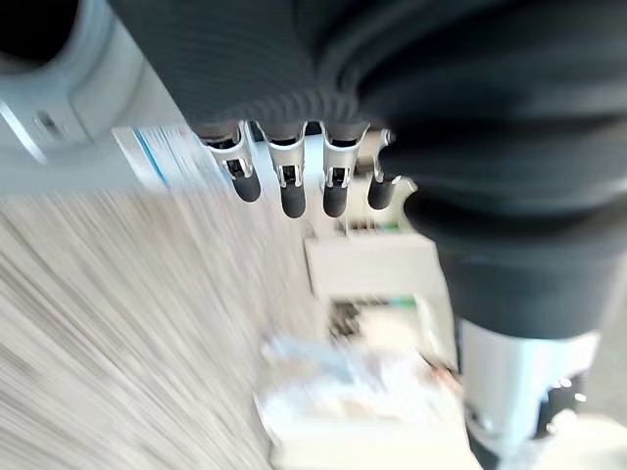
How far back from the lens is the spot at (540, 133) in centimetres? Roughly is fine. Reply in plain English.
I'd estimate 5 centimetres.
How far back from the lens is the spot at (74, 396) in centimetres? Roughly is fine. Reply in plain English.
I'd estimate 83 centimetres.
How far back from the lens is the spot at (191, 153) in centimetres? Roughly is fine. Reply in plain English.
I'd estimate 41 centimetres.
